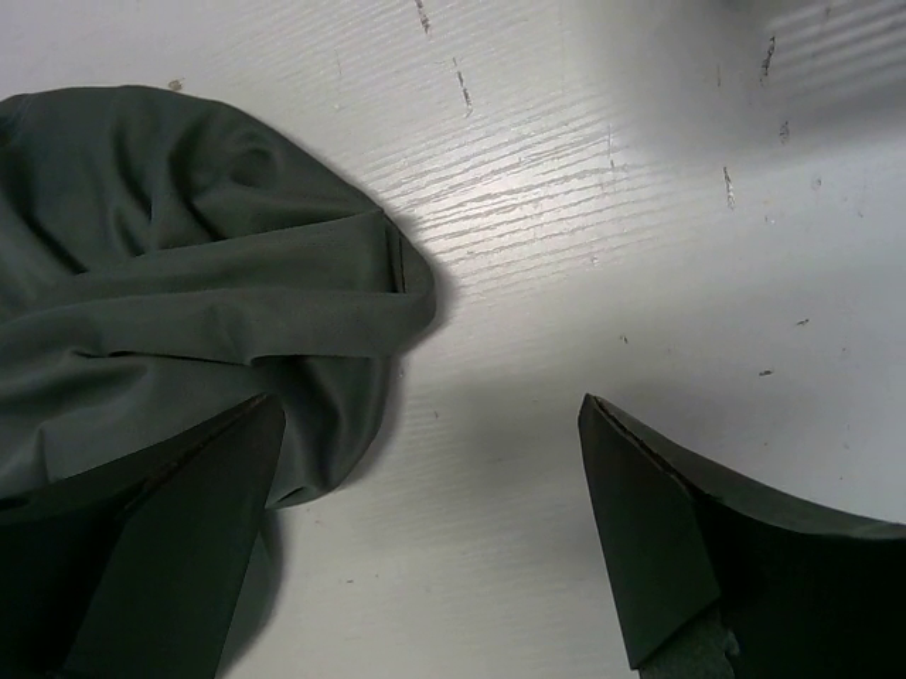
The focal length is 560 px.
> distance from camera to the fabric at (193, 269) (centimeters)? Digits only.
20.3
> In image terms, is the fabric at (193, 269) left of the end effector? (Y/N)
Y
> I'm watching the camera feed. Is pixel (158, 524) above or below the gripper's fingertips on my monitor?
below
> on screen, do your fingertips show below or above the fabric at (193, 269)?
below
